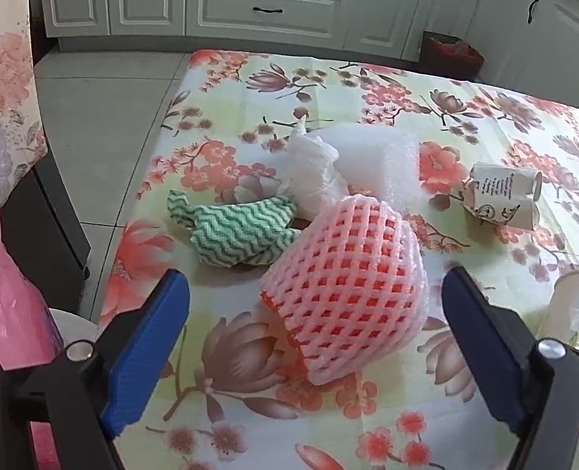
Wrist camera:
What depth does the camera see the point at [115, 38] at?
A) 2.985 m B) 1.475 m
B
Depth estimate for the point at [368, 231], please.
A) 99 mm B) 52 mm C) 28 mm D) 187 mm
D
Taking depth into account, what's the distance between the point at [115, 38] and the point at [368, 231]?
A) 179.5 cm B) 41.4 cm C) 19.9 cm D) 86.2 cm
A
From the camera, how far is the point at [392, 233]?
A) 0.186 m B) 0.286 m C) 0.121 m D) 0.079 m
A
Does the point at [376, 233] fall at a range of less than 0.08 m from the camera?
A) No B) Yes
A
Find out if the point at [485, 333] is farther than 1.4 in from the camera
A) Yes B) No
A
